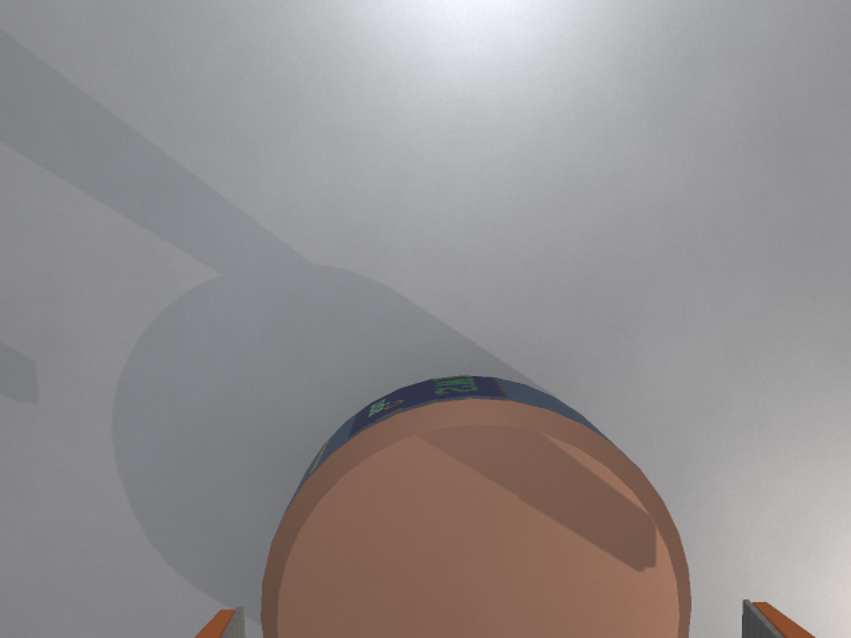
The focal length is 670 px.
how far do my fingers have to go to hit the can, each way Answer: left by 0.003 metres, then up by 0.014 metres, then forward by 0.011 metres
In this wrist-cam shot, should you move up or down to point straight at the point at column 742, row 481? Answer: up
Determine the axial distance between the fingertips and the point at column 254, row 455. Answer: 0.045 metres
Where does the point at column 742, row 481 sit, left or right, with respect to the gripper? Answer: right
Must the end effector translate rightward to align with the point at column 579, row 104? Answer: yep
